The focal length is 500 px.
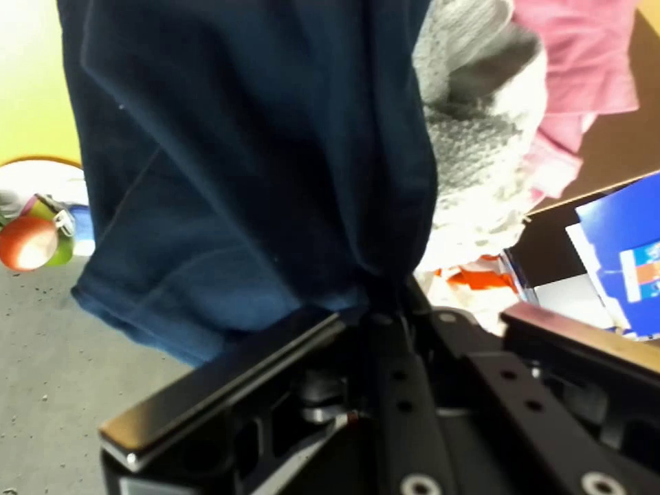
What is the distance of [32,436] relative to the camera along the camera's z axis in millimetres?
680

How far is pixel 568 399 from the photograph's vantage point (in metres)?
0.12

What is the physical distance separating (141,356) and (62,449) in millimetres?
162

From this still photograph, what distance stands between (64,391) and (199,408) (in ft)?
2.46

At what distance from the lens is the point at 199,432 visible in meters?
0.09

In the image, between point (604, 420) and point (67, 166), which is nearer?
point (604, 420)

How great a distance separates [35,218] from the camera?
723 millimetres

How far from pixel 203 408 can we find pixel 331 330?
0.126ft

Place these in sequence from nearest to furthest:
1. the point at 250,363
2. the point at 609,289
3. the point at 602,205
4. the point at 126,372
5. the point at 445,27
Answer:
the point at 250,363
the point at 445,27
the point at 602,205
the point at 609,289
the point at 126,372

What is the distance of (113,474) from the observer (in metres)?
0.08

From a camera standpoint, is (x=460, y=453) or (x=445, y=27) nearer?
(x=460, y=453)

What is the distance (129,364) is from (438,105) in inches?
27.03

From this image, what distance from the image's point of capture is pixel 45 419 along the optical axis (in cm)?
69.5

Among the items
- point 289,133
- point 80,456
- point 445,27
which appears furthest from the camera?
point 80,456

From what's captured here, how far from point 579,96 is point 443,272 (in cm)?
41.6

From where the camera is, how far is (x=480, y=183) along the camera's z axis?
0.673 feet

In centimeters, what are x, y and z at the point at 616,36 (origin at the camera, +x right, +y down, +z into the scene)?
(12.5, -9.3, 22.9)

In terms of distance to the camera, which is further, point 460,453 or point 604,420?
point 604,420

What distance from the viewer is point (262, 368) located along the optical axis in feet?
0.34

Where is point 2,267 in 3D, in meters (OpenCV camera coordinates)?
(-0.566, 0.035, 0.842)

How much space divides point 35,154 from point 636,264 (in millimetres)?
741

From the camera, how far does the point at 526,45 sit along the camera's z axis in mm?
206

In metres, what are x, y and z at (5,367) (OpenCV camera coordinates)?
(-0.491, 0.182, 0.737)
